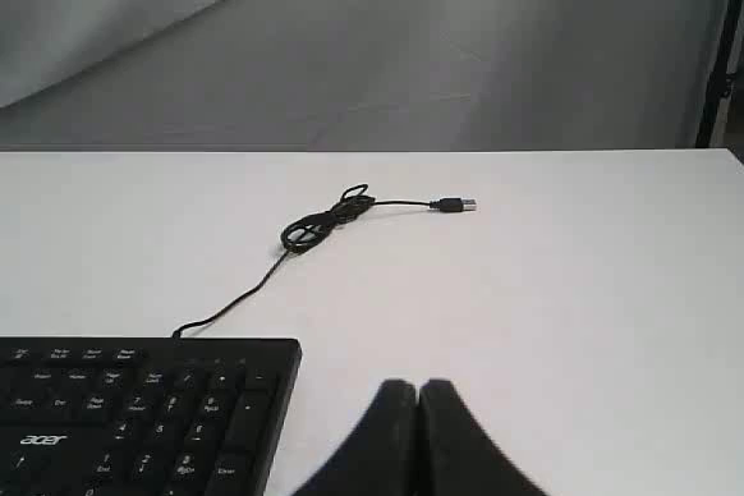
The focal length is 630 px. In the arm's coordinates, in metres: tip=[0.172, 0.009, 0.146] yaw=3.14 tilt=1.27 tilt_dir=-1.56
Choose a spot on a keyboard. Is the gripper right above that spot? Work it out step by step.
Keyboard: at (127, 435)
Going straight down, the gripper lands: below the picture
Offset right in the picture ≈ -0.139 m
Offset up in the picture ≈ 0.123 m
Picture right, in the arm's axes = (cos(yaw), sin(yaw)) = (cos(3.14), sin(3.14)) = (-1.000, 0.002)
Picture up, in the arm's axes = (-sin(yaw), cos(yaw)) = (-0.002, -1.000)
Move = offset right × picture right + offset up × picture up = -0.139 × (-1.000, 0.002) + 0.123 × (-0.002, -1.000) = (0.139, -0.123) m
Goal = tip + move = (0.172, 0.009) + (0.139, -0.123) = (0.311, -0.114) m
Distance to move = √(0.139² + (-0.123)²) = 0.186 m
Lined up (within 0.02 m)? 0.186 ≥ 0.02, so no
